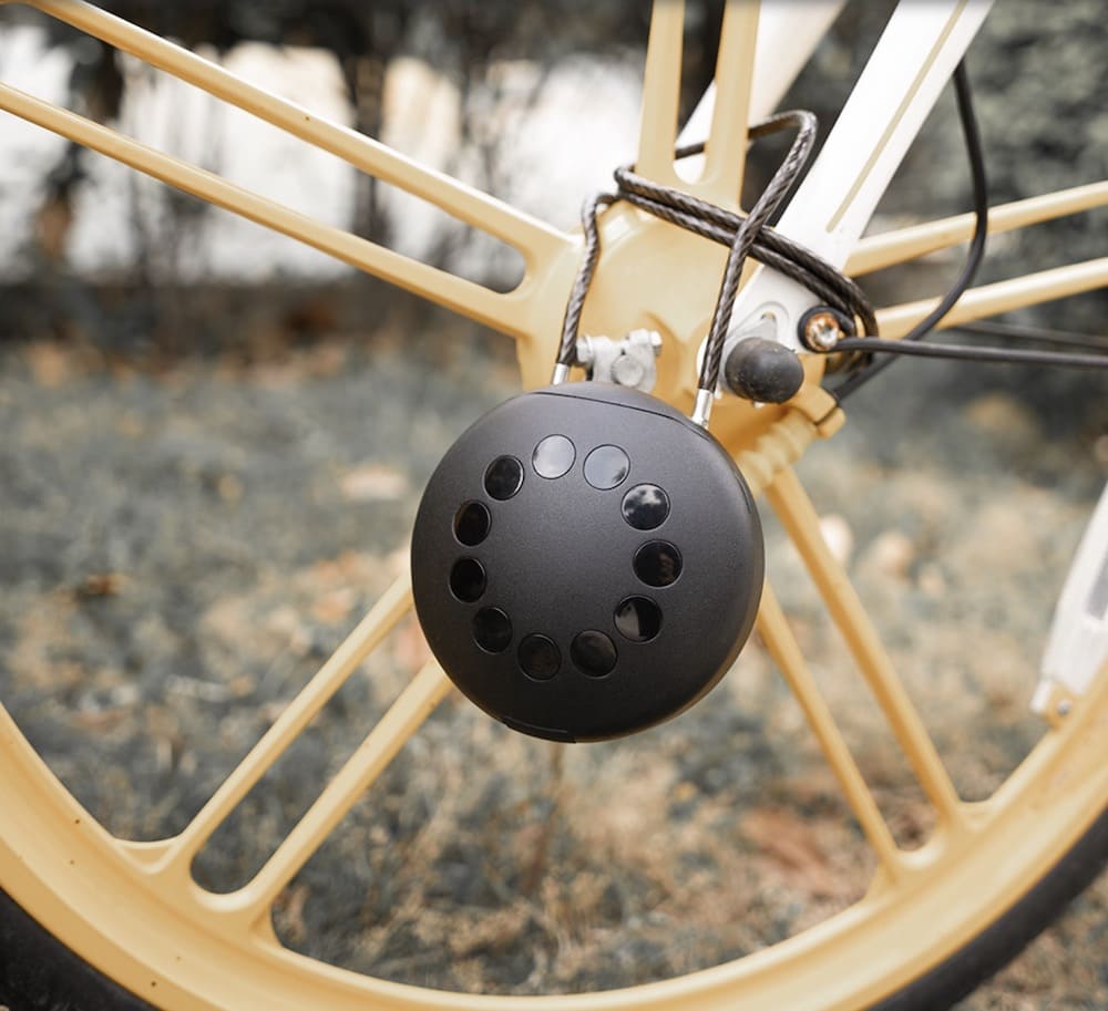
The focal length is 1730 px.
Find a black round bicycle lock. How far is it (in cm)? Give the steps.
Location: (585, 561)
Edges: (549, 738), (625, 389)
Apparent size = sqrt((625 - 549)^2 + (738 - 389)^2) = 357 px
True size ≈ 8.2 cm
Distance = focal length * true size / apparent size = 1730 * 8.2 / 357 = 39.7 cm
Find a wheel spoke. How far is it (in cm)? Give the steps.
Location: (862, 642)
Edges: (779, 473), (958, 822)
Apparent size = sqrt((958 - 779)^2 + (822 - 473)^2) = 392 px
True size ≈ 11.9 cm
Distance = focal length * true size / apparent size = 1730 * 11.9 / 392 = 52.5 cm
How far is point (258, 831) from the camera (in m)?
0.62
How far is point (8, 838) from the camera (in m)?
0.45
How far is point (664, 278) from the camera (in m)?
0.47
